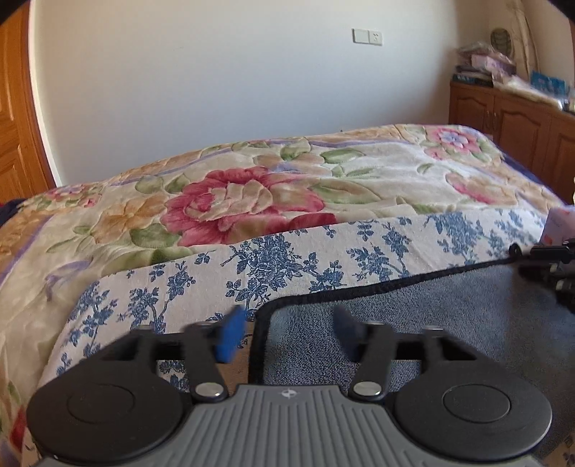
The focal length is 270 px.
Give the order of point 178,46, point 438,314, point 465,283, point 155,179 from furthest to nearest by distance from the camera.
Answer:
point 178,46, point 155,179, point 465,283, point 438,314

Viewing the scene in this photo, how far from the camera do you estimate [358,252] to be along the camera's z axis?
252mm

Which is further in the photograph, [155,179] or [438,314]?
[155,179]

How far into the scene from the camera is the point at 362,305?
0.611 ft

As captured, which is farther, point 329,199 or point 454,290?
point 329,199

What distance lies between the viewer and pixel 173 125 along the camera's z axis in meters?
1.147

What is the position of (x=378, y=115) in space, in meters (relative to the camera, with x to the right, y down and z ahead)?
(0.478, -0.725, 1.277)

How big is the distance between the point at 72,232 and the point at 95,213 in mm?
66

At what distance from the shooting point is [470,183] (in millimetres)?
404

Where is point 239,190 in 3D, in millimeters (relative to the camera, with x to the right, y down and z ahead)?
(-86, -99, 439)

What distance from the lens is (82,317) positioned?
0.639 ft

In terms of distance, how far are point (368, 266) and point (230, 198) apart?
0.872 feet

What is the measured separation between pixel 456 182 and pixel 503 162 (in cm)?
31.3

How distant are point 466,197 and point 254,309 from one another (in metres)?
0.384

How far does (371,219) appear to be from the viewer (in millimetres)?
309

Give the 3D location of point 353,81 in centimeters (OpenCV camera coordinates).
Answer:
(32.6, -86.0, 115.8)

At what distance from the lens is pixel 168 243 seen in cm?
32.5

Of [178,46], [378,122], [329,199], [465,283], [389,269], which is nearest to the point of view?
[465,283]

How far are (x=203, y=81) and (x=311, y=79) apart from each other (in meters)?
0.526

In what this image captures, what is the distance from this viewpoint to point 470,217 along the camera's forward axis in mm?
278

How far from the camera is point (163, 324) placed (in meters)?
0.193

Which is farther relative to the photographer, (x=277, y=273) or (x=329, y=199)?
(x=329, y=199)

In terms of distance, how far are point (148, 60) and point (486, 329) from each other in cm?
148.8
